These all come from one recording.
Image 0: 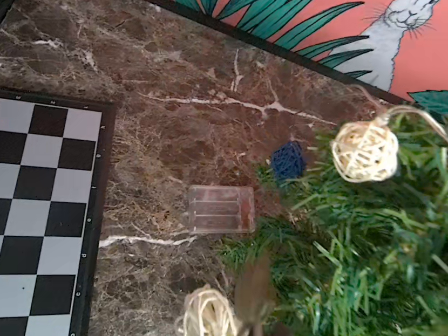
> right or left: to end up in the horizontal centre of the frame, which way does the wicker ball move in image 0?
left
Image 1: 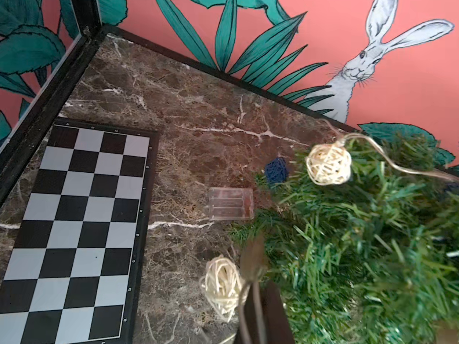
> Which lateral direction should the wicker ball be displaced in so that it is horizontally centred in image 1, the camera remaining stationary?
left
